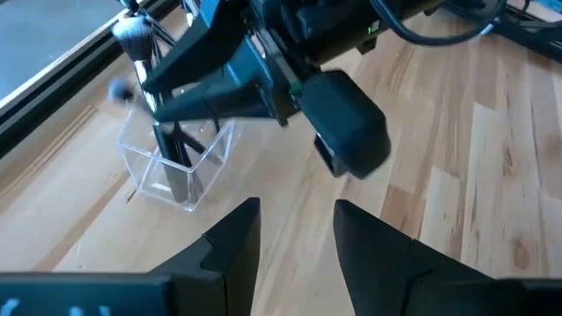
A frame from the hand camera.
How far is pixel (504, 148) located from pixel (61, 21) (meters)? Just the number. 1.795
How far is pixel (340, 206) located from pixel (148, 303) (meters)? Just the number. 0.075
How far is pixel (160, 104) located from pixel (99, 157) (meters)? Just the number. 0.103
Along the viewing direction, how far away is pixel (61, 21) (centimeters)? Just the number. 141.9
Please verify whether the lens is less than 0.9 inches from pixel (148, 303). No.
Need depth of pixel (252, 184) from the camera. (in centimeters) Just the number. 28.4
